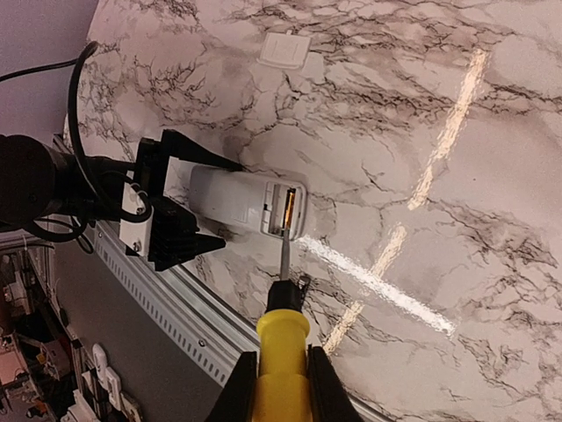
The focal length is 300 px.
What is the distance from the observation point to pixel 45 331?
2.469 metres

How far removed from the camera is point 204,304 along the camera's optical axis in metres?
0.357

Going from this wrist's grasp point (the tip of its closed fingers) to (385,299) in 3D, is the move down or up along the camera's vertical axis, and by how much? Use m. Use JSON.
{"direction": "down", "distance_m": 0.026}

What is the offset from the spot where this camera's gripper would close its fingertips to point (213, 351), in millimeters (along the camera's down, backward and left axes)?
(133, -264, 81)

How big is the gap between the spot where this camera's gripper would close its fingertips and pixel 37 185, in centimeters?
17.2

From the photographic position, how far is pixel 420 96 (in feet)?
0.676

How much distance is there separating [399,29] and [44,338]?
377.8cm

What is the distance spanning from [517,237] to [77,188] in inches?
13.85

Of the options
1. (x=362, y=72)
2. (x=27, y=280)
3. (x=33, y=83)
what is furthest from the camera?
(x=27, y=280)

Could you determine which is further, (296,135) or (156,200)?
(296,135)

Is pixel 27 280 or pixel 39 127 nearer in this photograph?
pixel 39 127

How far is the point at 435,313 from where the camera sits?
21.7cm

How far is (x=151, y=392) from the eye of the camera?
477 mm

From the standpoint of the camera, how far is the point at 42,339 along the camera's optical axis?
2.422 m

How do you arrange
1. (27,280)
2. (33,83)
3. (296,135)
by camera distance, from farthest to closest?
(27,280)
(33,83)
(296,135)

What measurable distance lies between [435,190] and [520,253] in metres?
0.087

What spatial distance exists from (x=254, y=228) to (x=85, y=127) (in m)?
0.436

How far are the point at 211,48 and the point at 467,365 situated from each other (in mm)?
412

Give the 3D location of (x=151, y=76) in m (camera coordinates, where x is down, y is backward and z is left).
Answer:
(-0.182, -0.368, 0.169)

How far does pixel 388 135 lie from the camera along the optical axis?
0.224 m

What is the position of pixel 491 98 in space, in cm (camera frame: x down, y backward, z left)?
(-8.2, -17.7, -16.3)

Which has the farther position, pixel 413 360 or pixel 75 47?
pixel 75 47

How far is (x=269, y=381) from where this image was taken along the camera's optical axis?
0.075 meters

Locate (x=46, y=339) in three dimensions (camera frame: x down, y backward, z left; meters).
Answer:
(1.430, -2.442, 2.494)

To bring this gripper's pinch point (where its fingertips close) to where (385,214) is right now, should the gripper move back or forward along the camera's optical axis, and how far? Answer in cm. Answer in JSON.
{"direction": "forward", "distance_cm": 13.9}

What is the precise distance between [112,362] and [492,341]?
2.275ft

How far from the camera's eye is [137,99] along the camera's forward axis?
1.273ft
